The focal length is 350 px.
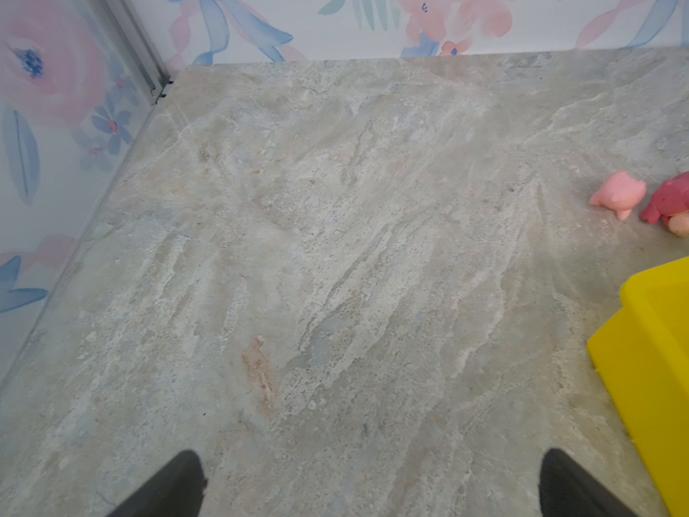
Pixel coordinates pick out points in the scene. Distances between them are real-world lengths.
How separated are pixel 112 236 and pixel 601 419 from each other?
1.452 ft

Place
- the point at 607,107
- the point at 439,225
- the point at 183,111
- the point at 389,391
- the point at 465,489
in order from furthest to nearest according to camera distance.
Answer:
1. the point at 183,111
2. the point at 607,107
3. the point at 439,225
4. the point at 389,391
5. the point at 465,489

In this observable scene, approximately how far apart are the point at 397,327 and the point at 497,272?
0.314 feet

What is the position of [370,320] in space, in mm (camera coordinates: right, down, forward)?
(22, 46, 279)

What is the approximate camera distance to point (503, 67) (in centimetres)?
42.6

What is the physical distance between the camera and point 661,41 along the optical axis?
434 mm

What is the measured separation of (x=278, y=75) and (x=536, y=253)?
386 millimetres

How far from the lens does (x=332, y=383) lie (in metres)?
0.26

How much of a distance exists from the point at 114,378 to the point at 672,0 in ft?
2.30

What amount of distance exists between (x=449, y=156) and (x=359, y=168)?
0.312ft

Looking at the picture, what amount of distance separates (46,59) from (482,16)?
505 mm

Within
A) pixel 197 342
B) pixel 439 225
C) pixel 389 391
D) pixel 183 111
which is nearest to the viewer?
pixel 389 391

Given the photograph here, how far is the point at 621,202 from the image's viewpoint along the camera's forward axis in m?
0.27

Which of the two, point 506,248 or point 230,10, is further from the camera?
point 230,10

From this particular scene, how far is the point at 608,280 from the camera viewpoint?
0.27 m

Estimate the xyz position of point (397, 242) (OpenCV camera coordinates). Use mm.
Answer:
(49, -13, 314)

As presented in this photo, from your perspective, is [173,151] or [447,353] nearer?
[447,353]

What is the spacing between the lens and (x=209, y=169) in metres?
0.40

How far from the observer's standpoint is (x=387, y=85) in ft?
1.44

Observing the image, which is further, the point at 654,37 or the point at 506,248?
the point at 654,37

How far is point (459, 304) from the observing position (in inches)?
10.78

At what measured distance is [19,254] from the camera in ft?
1.24

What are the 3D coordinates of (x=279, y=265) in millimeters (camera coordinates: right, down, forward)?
(-56, 6, 320)
